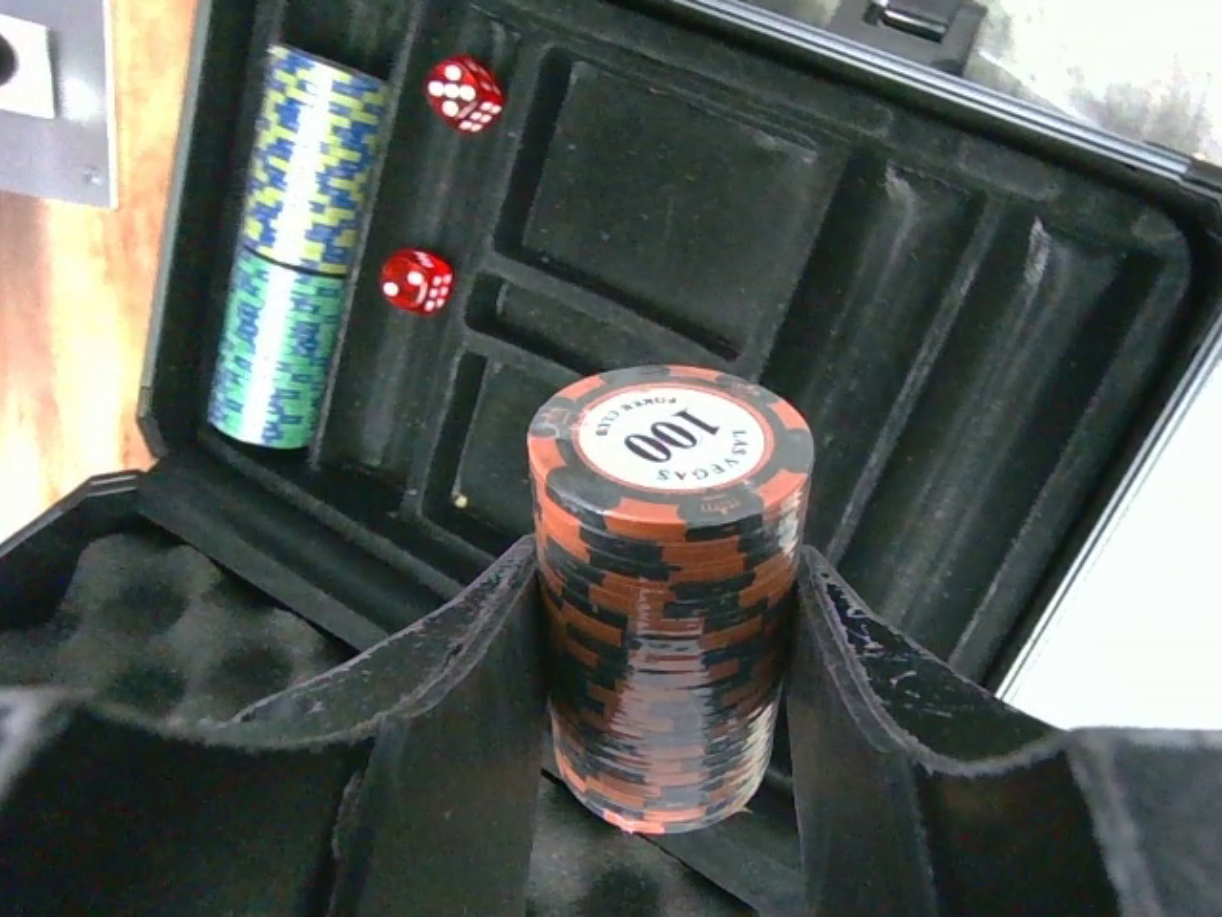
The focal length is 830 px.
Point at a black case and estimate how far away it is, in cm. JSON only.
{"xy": [745, 201], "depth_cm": 25.8}
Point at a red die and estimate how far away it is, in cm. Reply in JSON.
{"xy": [463, 90], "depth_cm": 26.6}
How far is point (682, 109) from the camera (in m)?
0.26
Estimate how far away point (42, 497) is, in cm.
40.0
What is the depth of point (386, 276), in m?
0.29
